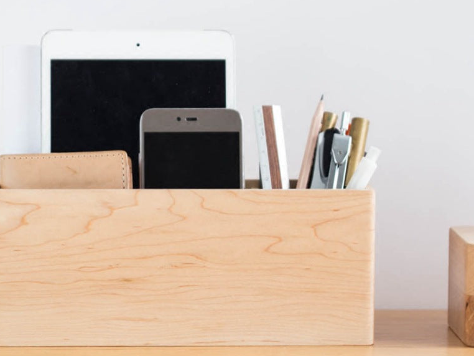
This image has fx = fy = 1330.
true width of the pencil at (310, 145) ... 7 mm.
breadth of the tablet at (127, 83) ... 142 mm.
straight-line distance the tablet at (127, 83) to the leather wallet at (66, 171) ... 104 mm.
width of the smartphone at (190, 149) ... 68 mm.
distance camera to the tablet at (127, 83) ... 958 mm.
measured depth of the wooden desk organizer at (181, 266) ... 870 mm.
